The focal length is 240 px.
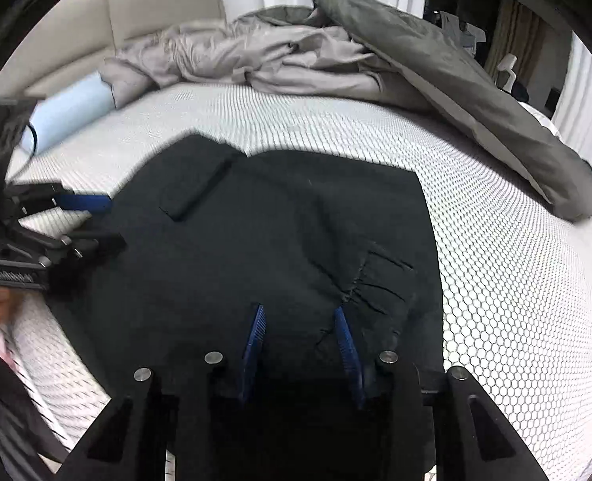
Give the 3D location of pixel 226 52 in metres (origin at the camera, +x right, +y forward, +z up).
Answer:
(-0.194, 0.515, 0.530)

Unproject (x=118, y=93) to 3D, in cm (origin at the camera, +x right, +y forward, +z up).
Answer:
(-52.3, 48.5, 44.4)

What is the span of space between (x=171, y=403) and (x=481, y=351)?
204mm

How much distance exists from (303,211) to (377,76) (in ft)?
1.54

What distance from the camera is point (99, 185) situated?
0.861 feet

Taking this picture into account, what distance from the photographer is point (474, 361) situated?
0.432 ft

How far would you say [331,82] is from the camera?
47.2 centimetres

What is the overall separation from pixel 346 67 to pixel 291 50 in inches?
5.88

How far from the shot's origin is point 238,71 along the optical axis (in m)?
0.52

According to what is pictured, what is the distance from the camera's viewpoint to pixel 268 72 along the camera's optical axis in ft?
1.64

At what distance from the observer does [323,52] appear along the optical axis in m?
0.46

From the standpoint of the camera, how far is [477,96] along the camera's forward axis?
33.4cm

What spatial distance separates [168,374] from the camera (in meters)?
0.06
